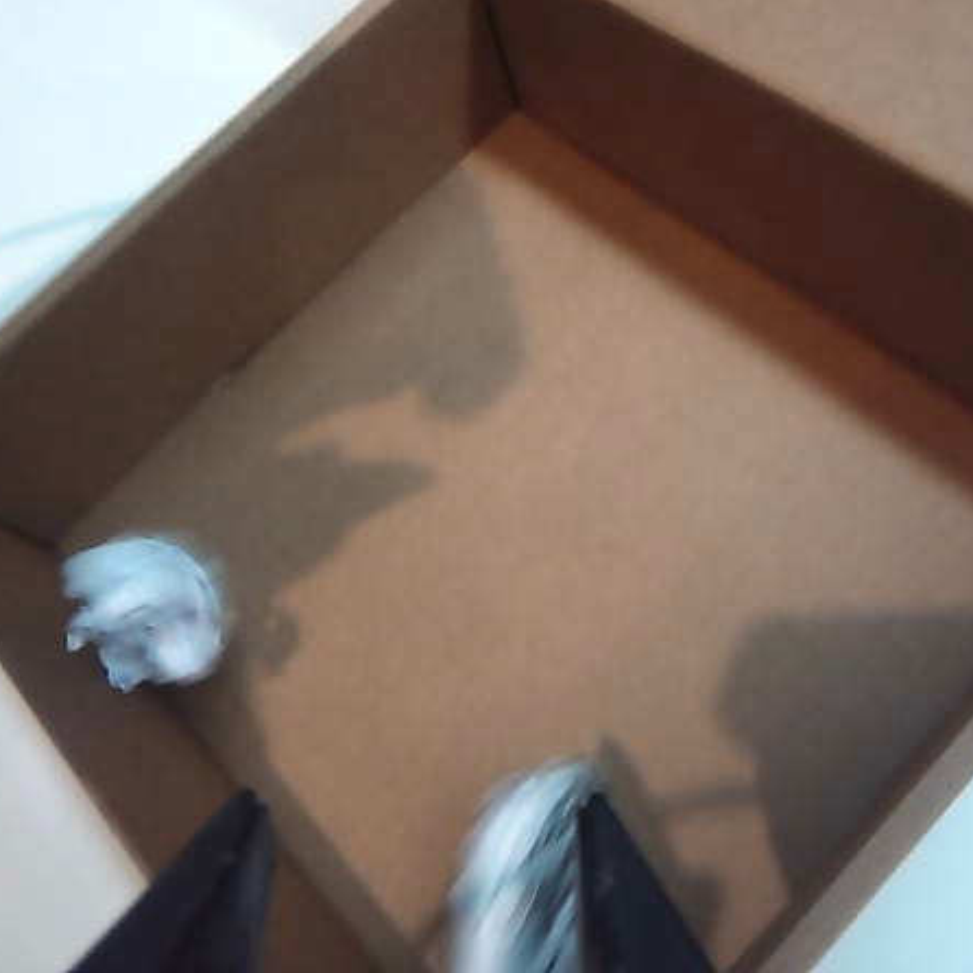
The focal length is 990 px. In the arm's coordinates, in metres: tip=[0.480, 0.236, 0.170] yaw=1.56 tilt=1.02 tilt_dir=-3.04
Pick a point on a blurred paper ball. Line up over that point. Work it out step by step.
Blurred paper ball: at (520, 869)
Spot straight below the gripper: (577, 888)
Error right in the image ~ -0.010 m
Error up in the image ~ 0.003 m
Image right, in the arm's axes = (cos(yaw), sin(yaw)) = (cos(1.56), sin(1.56)) = (0.011, 1.000)
Image up, in the arm's axes = (-sin(yaw), cos(yaw)) = (-1.000, 0.011)
Move = error right * image right + error up * image up = -0.010 * (0.011, 1.000) + 0.003 * (-1.000, 0.011) = (-0.003, -0.010) m
Goal = tip + move = (0.480, 0.236) + (-0.003, -0.010) = (0.477, 0.226) m
Length of the move = sqrt((-0.003)**2 + (-0.010)**2) = 0.010 m
Lined up already (within 0.02 m)? 0.010 < 0.02, so yes
